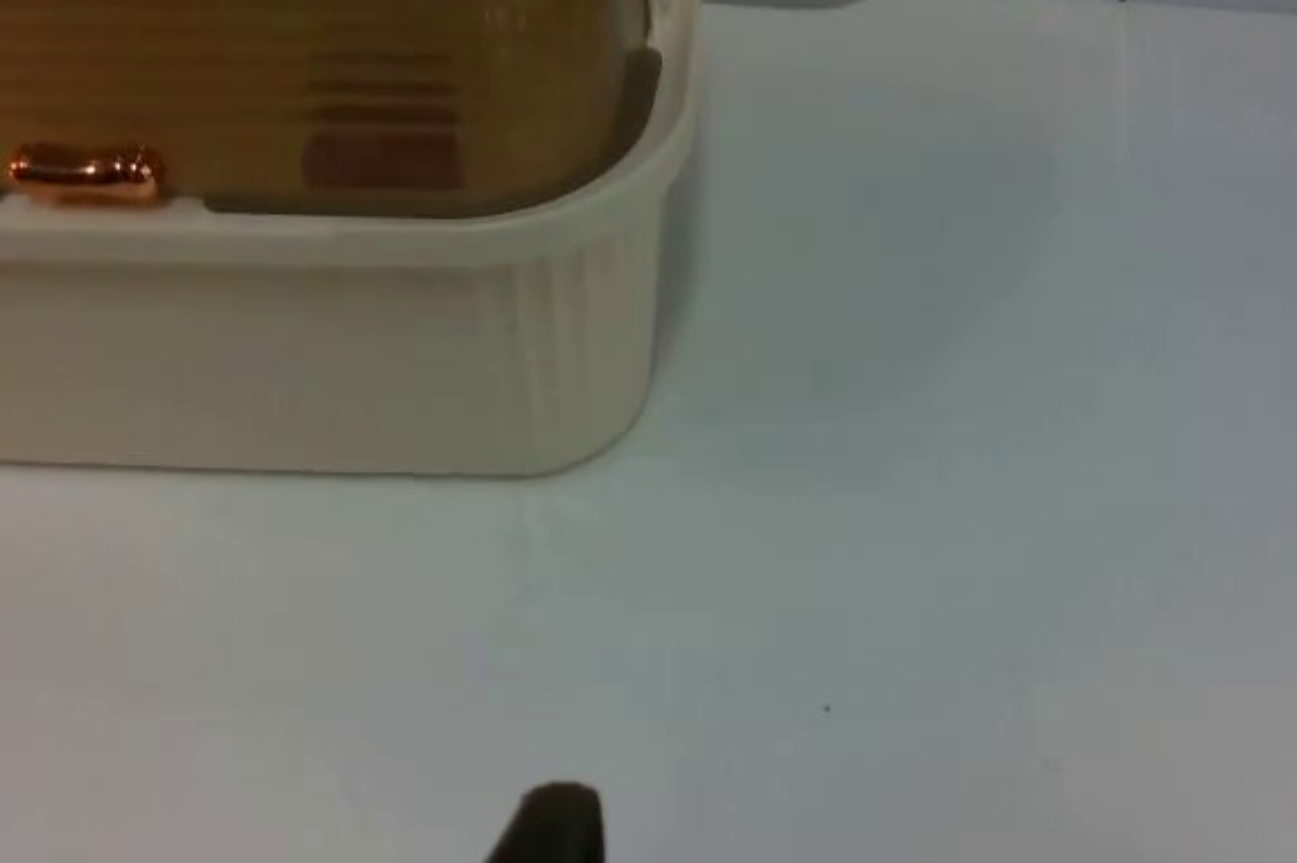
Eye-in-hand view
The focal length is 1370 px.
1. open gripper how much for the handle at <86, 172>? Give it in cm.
Around 1.5 cm across.
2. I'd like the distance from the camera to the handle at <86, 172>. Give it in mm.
Its depth is about 395 mm.
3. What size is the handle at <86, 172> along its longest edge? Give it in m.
0.044 m or so.
